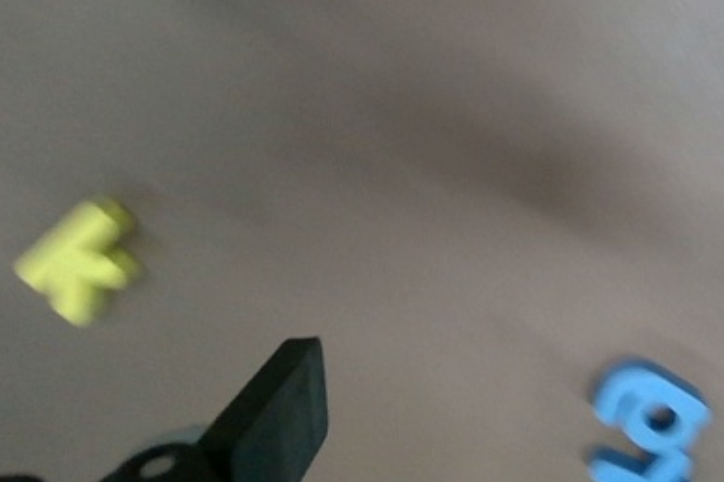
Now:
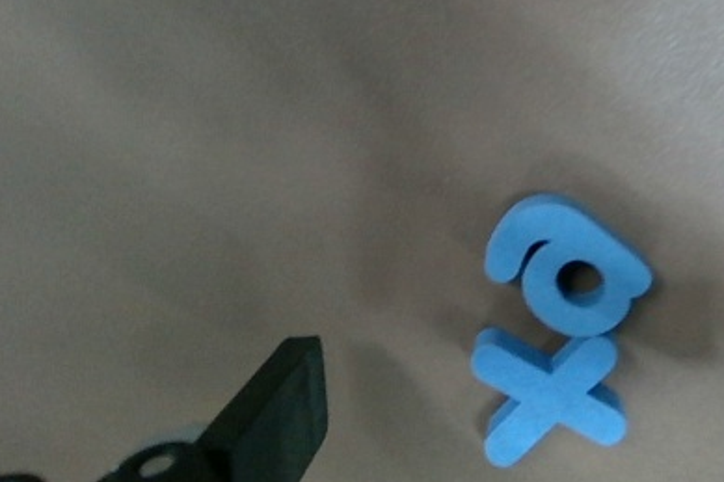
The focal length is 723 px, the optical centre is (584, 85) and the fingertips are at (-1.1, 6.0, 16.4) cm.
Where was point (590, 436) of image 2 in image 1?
out of view
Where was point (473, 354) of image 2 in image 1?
[592, 467]
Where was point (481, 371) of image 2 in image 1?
[598, 478]
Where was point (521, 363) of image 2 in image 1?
[625, 472]
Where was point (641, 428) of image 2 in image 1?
out of view
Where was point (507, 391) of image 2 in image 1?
out of view
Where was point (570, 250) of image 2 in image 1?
[652, 398]
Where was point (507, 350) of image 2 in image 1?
[615, 464]
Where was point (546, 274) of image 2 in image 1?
[638, 416]
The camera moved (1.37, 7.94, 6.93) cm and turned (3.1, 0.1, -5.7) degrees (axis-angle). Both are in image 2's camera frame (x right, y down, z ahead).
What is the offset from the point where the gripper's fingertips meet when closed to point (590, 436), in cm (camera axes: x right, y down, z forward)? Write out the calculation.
In image 1: out of view, so can't triangulate
Depth ≈ 16.0 cm
Right of the camera = (x - centre x) * depth / focal length = (590 - 584) * 16.0 / 723 = 0.1 cm
Down from the camera = (y - centre y) * depth / focal length = (436 - 85) * 16.0 / 723 = 7.8 cm
From the fingertips = (right, down, depth) - fingertips = (0.1, 7.8, 16.0) - (-1.1, 6.0, 16.4) = (1.2, 1.8, -0.4) cm
If I closed now, would that point be between the fingertips? no
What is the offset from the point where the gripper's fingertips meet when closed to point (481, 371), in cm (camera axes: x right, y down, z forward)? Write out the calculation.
In image 1: (598, 478)
Lens distortion: small
With the camera's turn undone = (598, 478) rotated by (-3.1, -0.1, 5.7) degrees = (555, 530)
Parallax in y = 530 - 371 = 159 px
Pixels from centre = 530 - 85 = 445 px
Depth = (focal length * move down - pixels from centre * move ahead) / parallax = (723 * 7.94 - 445 * 6.93) / 159 = (5740.62 - 3083.85) / 159 = 2656.77 / 159 = 16.7 cm
Right of the camera = (x - centre x) * depth / focal length = (481 - 584) * 16.7 / 723 = -2.4 cm
Down from the camera = (y - centre y) * depth / focal length = (371 - 85) * 16.7 / 723 = 6.6 cm
From the fingertips = (right, down, depth) - fingertips = (-2.4, 6.6, 16.7) - (-1.1, 6.0, 16.4) = (-1.3, 0.6, 0.3) cm
If I closed now, would that point be between the fingertips? yes
